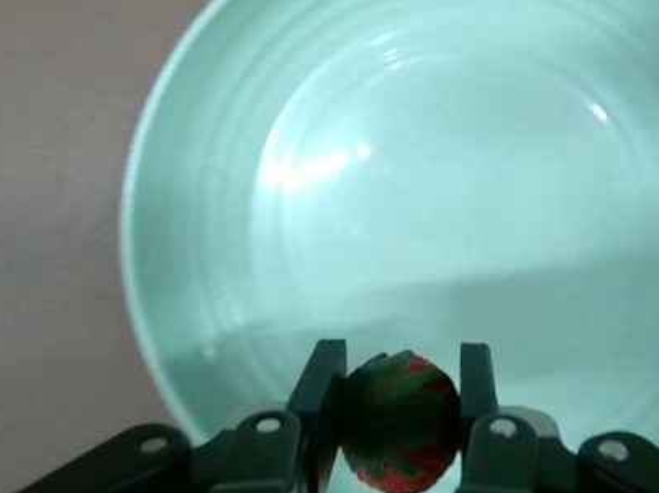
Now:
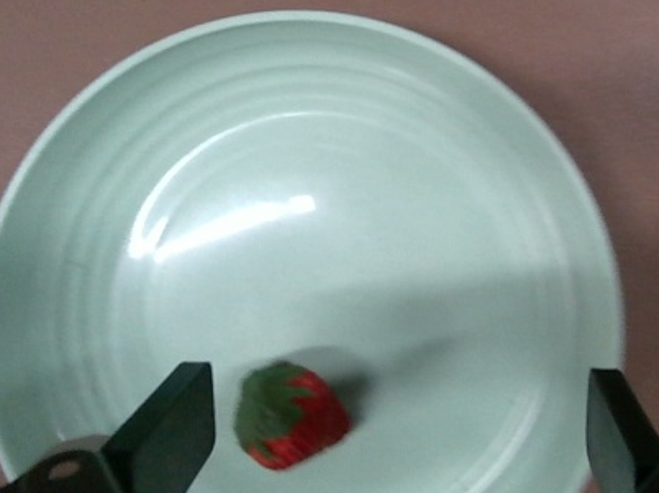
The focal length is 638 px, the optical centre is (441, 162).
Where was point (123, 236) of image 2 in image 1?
[261, 147]
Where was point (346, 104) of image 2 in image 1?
[503, 3]
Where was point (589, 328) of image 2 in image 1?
out of view
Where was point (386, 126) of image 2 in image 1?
[545, 29]
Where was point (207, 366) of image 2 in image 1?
on the gripper
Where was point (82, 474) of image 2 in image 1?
on the gripper
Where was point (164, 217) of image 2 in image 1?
[304, 123]
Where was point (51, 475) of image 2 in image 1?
on the gripper
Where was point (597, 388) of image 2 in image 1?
on the gripper
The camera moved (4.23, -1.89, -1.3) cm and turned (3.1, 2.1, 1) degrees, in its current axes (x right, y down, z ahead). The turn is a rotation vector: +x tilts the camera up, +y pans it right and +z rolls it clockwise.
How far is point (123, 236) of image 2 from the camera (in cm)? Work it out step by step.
Same point in image 1: (261, 147)
Lens distortion: small
Corrected for the turn = (261, 147) rotated by (-3.1, -2.1, -1) degrees = (235, 185)
Parallax in x = 235 − 123 = 112 px
Pixels from centre = 235 − 441 = -206 px
Depth = (focal length × move right − pixels from centre × move ahead) ÷ parallax = (638 × 4.23 − (-206) × (-1.3)) ÷ 112 = (2698.74 − 267.8) ÷ 112 = 2430.94 ÷ 112 = 21.7 cm
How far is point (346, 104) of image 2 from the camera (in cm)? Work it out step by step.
Same point in image 1: (503, 3)
Lens distortion: small
Corrected for the turn = (503, 3) rotated by (-3.1, -2.1, -1) degrees = (476, 39)
Parallax in x = 476 − 346 = 130 px
Pixels from centre = 476 − 441 = 35 px
Depth = (focal length × move right − pixels from centre × move ahead) ÷ parallax = (638 × 4.23 − 35 × (-1.3)) ÷ 130 = (2698.74 − (-45.5)) ÷ 130 = 2744.24 ÷ 130 = 21.1 cm
